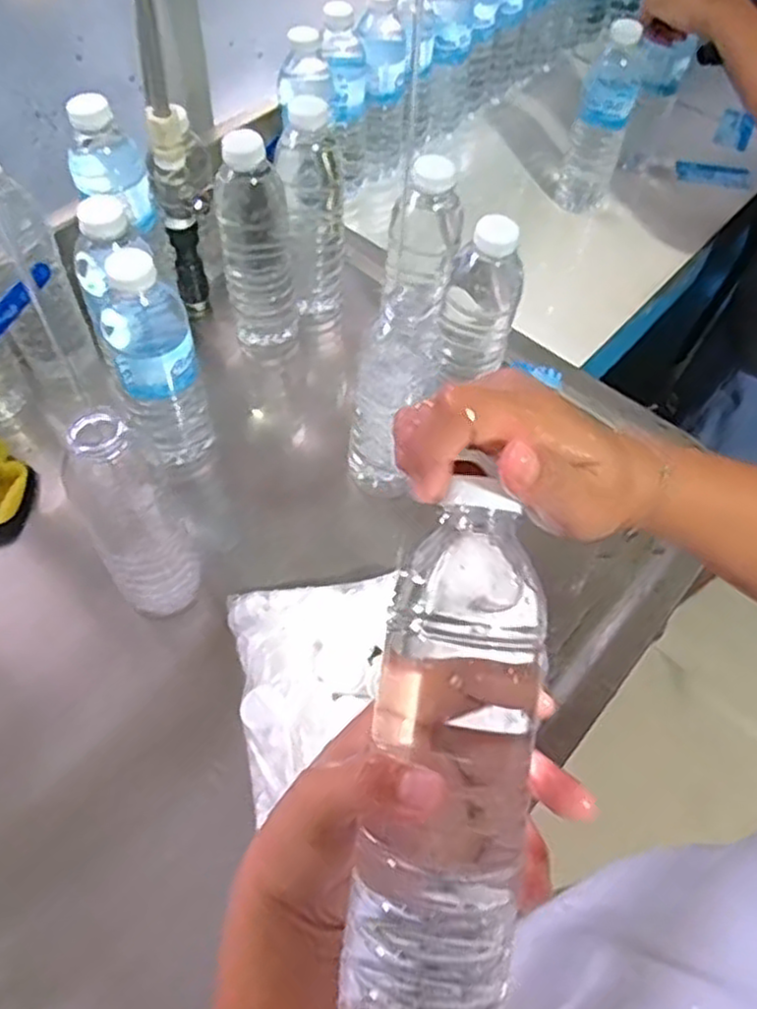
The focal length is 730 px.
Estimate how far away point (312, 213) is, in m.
0.641
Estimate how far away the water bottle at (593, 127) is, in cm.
83.6
